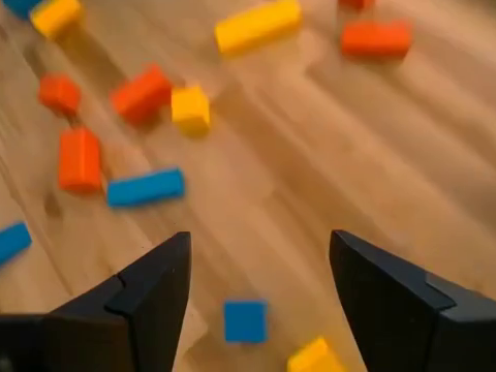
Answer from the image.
Q: tcp to the yellow block @ (x=264, y=24) along the approach axis, how far
A) 0.141 meters
B) 0.291 meters
A: B) 0.291 meters
Q: What planar nudge makes the fingers point straight at the small yellow cube @ (x=190, y=104)?
A) 0.051 meters to the left / 0.016 meters up
B) 0.051 meters to the right / 0.016 meters up
A: A) 0.051 meters to the left / 0.016 meters up
Q: Determine, in the wrist camera frame, whether the TCP must shift up or down to point straight at the yellow block @ (x=264, y=24).
A) down
B) up
A: B) up
Q: How much reach is still needed along the approach axis to get level with the small blue cube @ (x=245, y=324)?
A) 0.106 meters
B) 0.156 meters
A: A) 0.106 meters
Q: how much do we translate the arm in the plane at right angles to the fingers to target the small blue cube @ (x=245, y=324)
A) 0.001 meters to the left / 0.133 meters up
B) 0.001 meters to the left / 0.133 meters down
A: B) 0.001 meters to the left / 0.133 meters down
